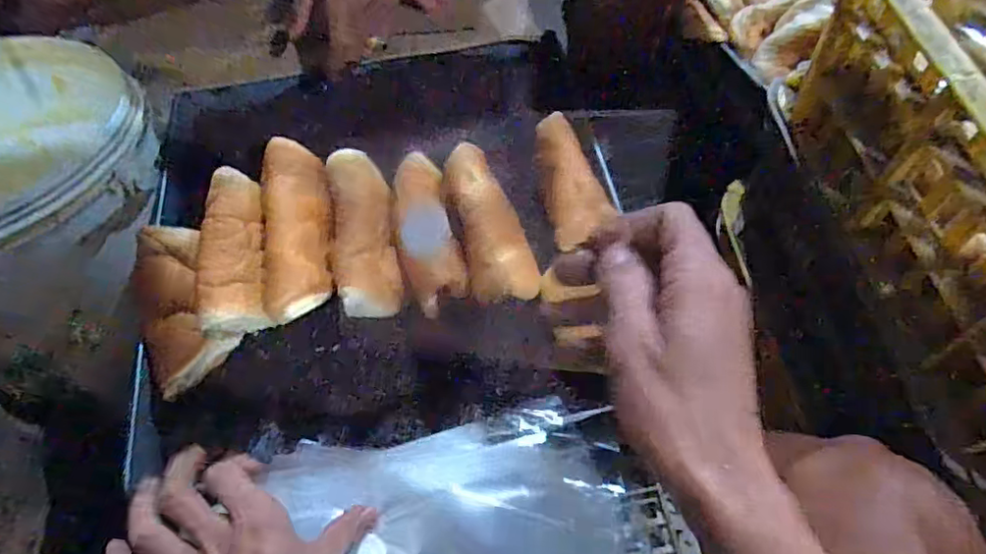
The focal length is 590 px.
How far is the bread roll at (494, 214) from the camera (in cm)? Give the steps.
Endpoints: (469, 142), (508, 298)
Physical size: about 14.0 cm
Apparent size = sqrt((508 - 469)^2 + (298 - 142)^2) = 161 px
Distance = focal length * physical size / apparent size = 590 * 14.0 / 161 = 51.3 cm
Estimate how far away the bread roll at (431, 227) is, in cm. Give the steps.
Endpoints: (400, 161), (438, 312)
Physical size: about 13.3 cm
Apparent size = sqrt((438 - 400)^2 + (312 - 161)^2) = 156 px
Distance = focal length * physical size / apparent size = 590 * 13.3 / 156 = 50.3 cm
